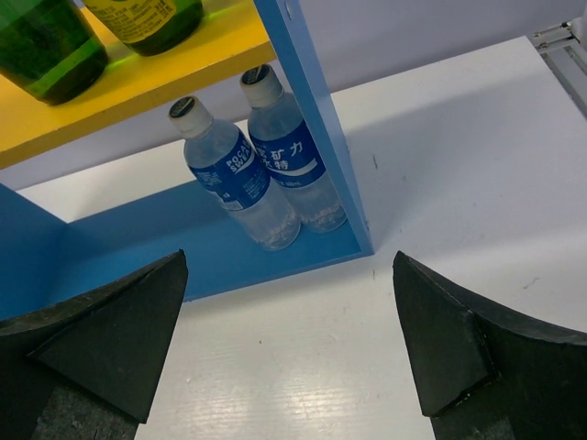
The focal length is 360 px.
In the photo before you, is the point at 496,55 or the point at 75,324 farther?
the point at 496,55

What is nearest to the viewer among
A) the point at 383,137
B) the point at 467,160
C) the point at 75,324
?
the point at 75,324

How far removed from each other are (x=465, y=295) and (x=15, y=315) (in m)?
0.608

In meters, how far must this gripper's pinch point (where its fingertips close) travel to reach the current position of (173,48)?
0.177

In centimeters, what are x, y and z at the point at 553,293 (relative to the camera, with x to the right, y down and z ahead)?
(23.5, 7.1, 33.2)

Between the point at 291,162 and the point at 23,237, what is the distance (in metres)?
0.470

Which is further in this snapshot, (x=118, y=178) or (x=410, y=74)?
(x=118, y=178)

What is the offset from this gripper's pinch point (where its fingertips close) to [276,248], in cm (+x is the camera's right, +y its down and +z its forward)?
(-2.5, 1.9, 29.6)

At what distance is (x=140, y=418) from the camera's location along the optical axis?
10.9 cm

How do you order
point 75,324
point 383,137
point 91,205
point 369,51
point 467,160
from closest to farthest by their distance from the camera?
point 75,324 < point 467,160 < point 383,137 < point 369,51 < point 91,205

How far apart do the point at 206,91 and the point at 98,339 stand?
1.868ft

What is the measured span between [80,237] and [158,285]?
573 millimetres

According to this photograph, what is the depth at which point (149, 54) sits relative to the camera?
0.790ft

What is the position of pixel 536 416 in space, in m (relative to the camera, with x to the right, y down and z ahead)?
(0.041, 0.034, 0.062)

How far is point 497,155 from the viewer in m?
0.428

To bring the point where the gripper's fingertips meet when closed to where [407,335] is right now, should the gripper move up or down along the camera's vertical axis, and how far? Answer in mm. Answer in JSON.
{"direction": "down", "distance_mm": 24}

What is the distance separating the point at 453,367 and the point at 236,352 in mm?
355

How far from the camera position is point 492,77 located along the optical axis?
0.494 metres

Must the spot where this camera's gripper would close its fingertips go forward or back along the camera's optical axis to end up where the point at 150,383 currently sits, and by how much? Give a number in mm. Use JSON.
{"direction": "back", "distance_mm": 33}

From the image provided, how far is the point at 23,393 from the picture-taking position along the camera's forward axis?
64 millimetres

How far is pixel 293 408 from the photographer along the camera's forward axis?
0.355 m

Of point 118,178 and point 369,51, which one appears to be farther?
point 118,178

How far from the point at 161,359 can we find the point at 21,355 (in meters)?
0.066

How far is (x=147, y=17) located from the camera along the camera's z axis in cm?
21.8

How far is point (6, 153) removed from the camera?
24.6 centimetres

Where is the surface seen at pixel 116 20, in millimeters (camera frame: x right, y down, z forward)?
(-113, -121, 218)

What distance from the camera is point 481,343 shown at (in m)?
0.075
